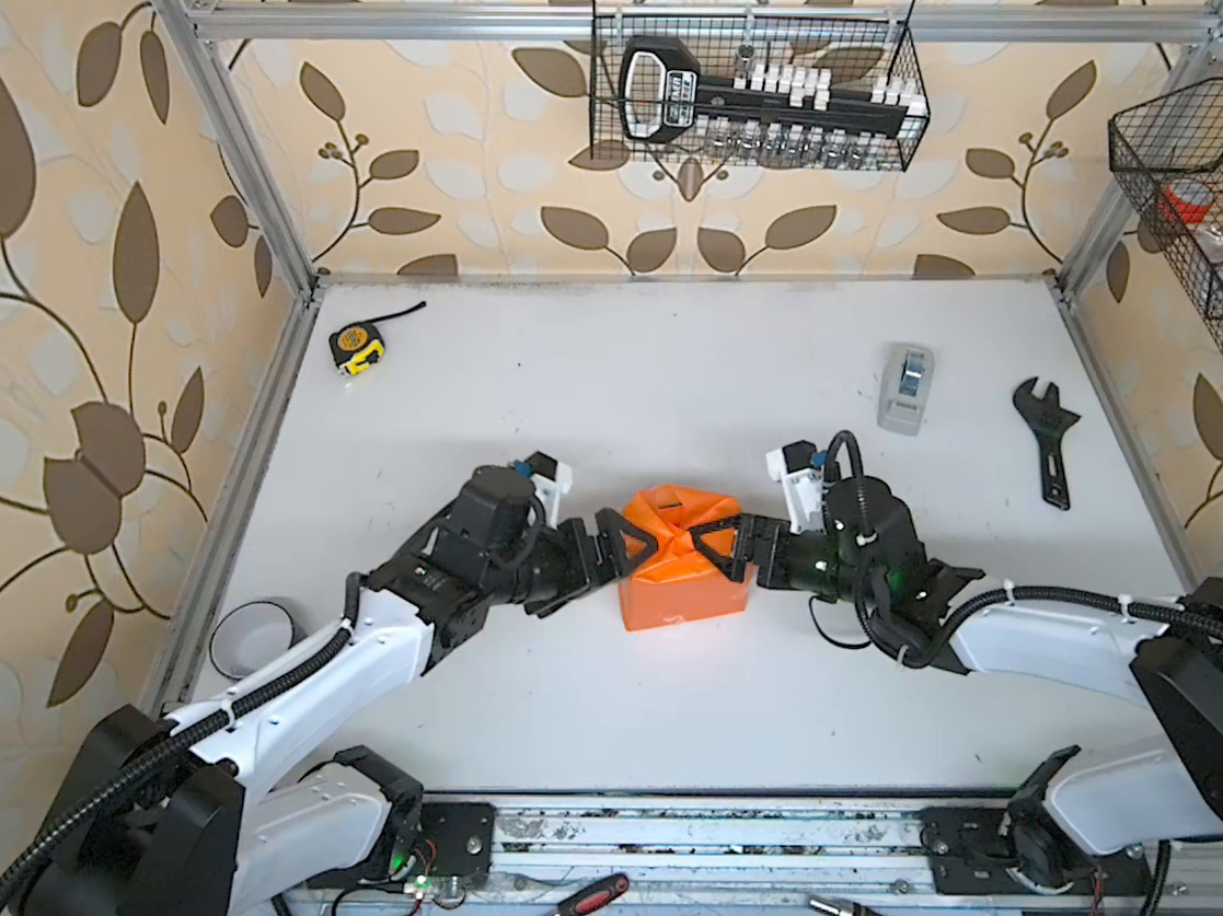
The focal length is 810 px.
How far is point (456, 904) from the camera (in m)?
0.725
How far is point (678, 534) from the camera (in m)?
0.816
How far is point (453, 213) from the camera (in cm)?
117.3
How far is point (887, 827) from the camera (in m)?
0.771
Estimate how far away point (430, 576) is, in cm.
62.7
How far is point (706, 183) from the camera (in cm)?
112.9
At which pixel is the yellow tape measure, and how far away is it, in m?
(354, 345), 1.109 m
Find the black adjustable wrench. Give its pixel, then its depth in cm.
(1045, 415), 106.0 cm
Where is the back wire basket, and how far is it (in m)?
(807, 74), 0.824 m
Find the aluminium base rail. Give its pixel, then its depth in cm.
(451, 854), 74.9 cm
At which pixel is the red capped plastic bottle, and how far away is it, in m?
(1188, 200), 0.892 m
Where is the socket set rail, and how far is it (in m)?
(665, 93), 0.856 m
